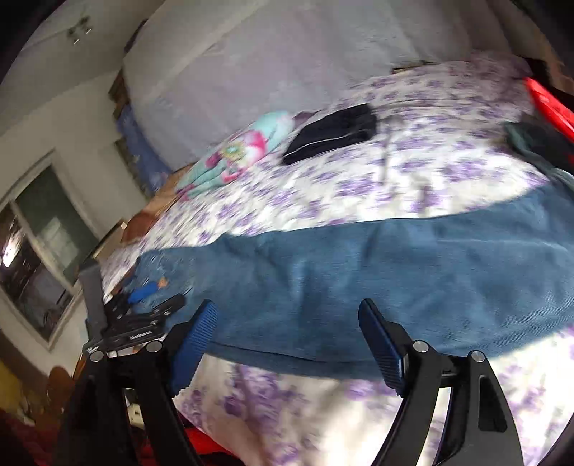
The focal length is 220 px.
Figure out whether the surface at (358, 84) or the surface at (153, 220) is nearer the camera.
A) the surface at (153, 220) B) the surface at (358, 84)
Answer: B)
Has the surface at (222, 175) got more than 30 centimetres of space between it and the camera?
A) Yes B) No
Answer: A)
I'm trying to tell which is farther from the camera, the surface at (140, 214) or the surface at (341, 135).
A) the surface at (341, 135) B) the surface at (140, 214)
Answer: B)
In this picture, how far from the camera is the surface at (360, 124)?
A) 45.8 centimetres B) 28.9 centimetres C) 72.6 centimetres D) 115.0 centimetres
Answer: A)
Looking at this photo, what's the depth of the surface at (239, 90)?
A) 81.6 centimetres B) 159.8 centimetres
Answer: A)
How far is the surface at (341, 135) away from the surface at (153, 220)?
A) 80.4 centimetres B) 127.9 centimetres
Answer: A)
